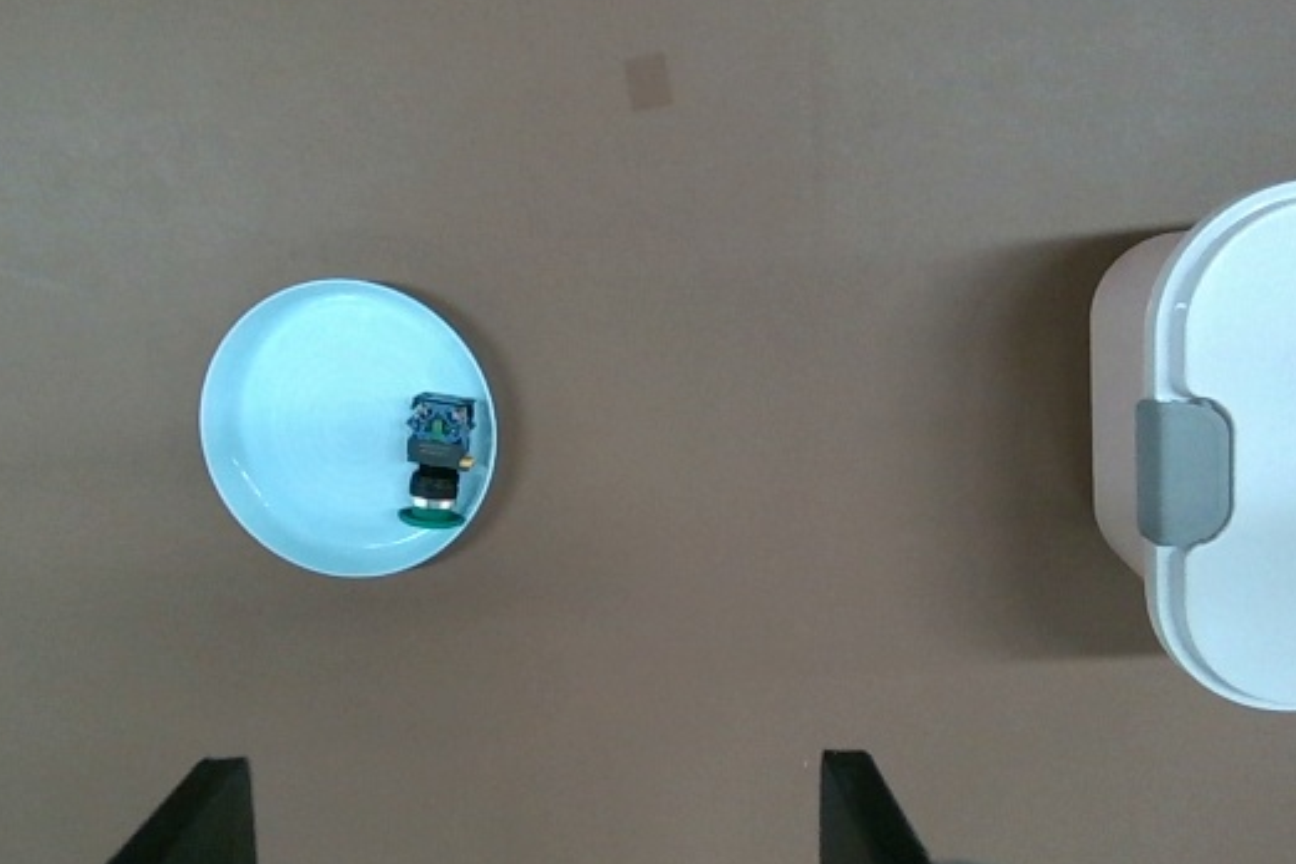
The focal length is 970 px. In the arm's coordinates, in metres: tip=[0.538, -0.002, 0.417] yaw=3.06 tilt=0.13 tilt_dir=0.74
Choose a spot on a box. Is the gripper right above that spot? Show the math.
Box: pixel (1289, 445)
Spot straight below the gripper: (650, 379)
Error right in the image ≈ 0.285 m
Error up in the image ≈ -0.008 m
Image right, in the arm's axes = (cos(yaw), sin(yaw)) = (cos(3.06), sin(3.06)) = (-0.997, 0.082)
Image up, in the arm's axes = (-sin(yaw), cos(yaw)) = (-0.082, -0.997)
Move = error right × image right + error up × image up = 0.285 × (-0.997, 0.082) + (-0.008) × (-0.082, -0.997) = (-0.283, 0.031) m
Target = tip + move = (0.538, -0.002) + (-0.283, 0.031) = (0.255, 0.029) m
Distance to move = √((-0.283)² + 0.031²) = 0.285 m
Lined up (within 0.02 m)? 0.285 ≥ 0.02, so no
